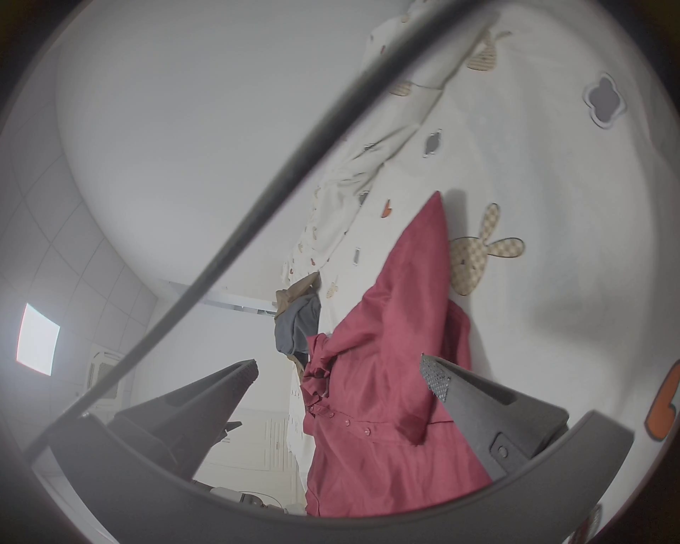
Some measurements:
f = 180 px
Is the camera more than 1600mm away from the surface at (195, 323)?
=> yes
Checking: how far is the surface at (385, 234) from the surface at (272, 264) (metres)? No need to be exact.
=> 1.55m
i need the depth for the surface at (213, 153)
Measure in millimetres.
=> 800mm
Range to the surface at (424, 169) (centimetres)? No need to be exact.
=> 23cm
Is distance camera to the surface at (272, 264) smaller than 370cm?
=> yes
